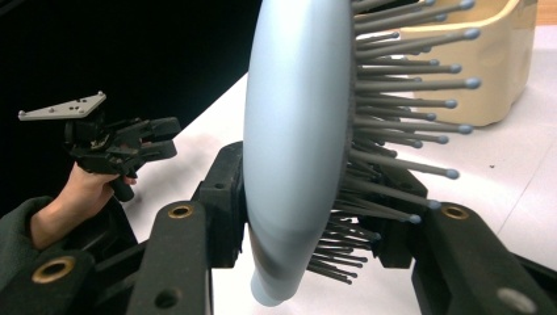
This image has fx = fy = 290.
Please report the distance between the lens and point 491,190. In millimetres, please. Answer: About 225 millimetres.
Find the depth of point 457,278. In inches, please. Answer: About 2.1 inches.
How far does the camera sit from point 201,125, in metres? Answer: About 0.551 metres.
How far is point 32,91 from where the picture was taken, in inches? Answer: About 33.4 inches.
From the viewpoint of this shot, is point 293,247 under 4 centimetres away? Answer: No.
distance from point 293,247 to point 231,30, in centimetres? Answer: About 130.7 centimetres.
